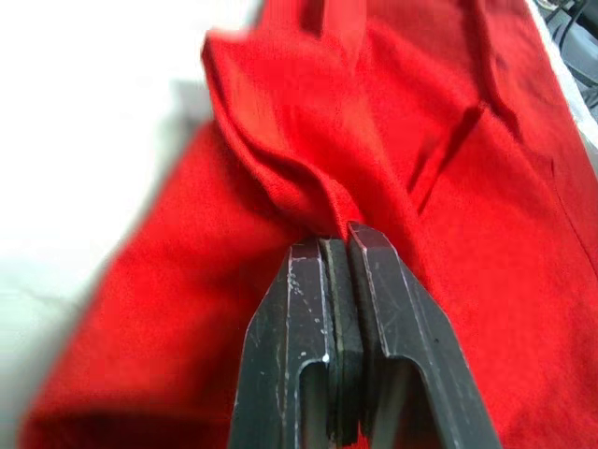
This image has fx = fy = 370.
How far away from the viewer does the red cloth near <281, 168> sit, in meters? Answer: Depth: 0.099 m.
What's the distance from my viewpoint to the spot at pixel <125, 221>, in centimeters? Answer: It's 9.7 cm away.
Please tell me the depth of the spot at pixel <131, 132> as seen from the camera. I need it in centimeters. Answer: Its depth is about 11.1 cm.
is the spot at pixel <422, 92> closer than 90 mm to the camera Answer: no
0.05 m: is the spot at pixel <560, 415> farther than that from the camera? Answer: yes
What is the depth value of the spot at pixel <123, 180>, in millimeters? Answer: About 102 mm from the camera.
